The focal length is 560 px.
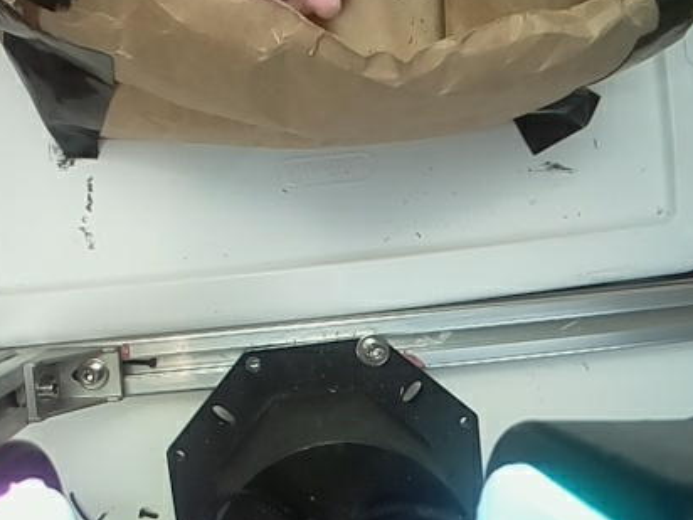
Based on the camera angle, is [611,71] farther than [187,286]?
No

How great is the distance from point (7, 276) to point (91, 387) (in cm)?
7.5

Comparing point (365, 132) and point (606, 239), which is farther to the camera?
point (606, 239)

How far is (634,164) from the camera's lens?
30.4 centimetres

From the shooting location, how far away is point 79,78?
0.197m

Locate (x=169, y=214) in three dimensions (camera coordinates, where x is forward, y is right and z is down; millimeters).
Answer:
(279, -90, -24)

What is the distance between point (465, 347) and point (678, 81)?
0.591 feet

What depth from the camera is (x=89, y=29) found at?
164 mm

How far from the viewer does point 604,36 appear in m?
0.176

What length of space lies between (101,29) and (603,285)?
0.264 meters

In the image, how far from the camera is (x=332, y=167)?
28.8cm

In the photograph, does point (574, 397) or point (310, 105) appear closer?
point (310, 105)

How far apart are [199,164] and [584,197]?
0.651ft

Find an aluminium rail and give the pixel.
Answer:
[421, 350]

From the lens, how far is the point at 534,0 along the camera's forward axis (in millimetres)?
301

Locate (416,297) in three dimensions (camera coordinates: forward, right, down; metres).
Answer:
(0.290, 0.036, 0.019)

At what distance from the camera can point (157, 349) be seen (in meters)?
0.275

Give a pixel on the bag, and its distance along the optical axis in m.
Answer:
[300,69], 0.159 m

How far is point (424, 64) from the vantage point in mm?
158
